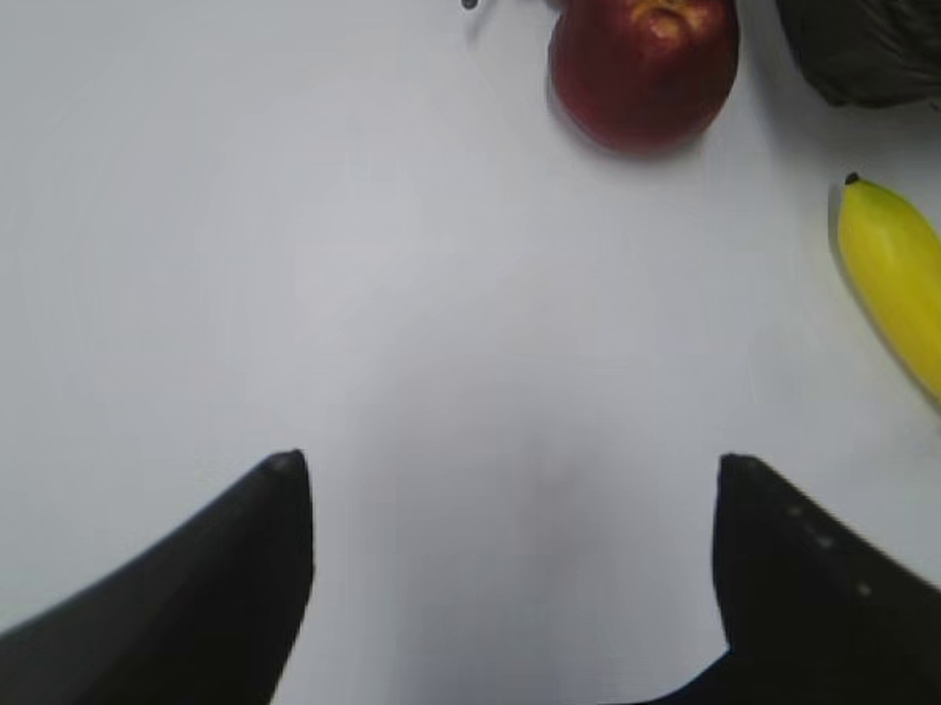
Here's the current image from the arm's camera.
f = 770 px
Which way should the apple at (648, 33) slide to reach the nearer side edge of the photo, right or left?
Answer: Right
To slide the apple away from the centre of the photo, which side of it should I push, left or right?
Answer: Left
